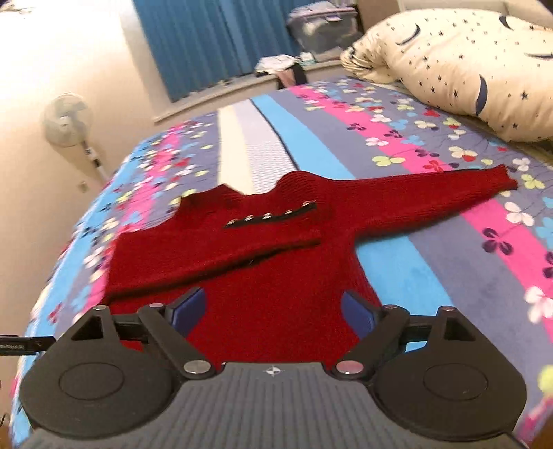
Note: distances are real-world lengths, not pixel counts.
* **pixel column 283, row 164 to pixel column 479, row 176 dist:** 0.476 metres.
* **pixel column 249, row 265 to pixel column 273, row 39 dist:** 2.551 metres.
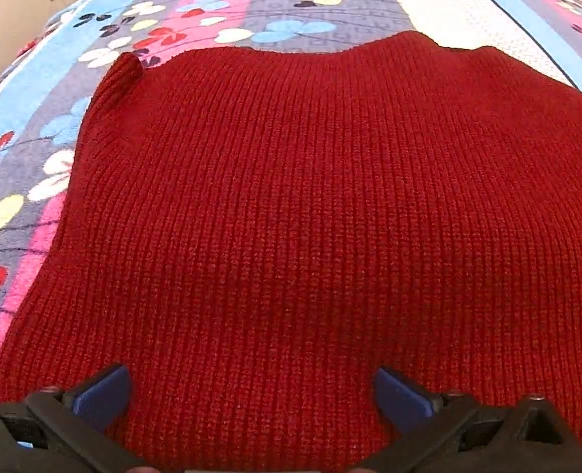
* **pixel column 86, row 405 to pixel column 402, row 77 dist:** 0.259 metres.
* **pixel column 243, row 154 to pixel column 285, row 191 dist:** 0.035 metres.
